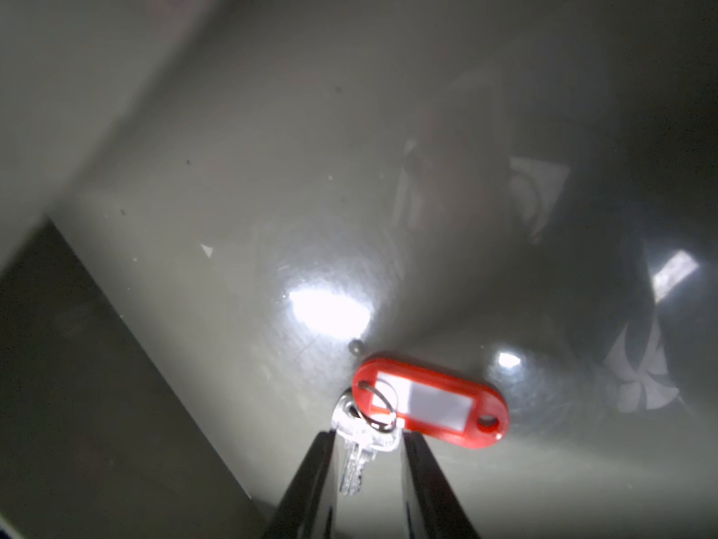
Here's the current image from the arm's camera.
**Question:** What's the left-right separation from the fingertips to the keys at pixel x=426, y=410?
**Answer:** Roughly 1.5 cm right.

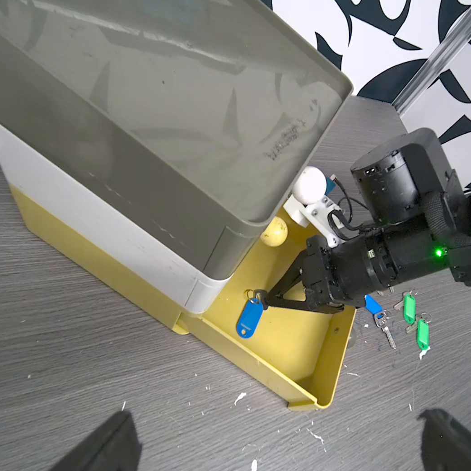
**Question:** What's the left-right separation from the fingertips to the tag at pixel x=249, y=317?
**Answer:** Roughly 3.0 cm left.

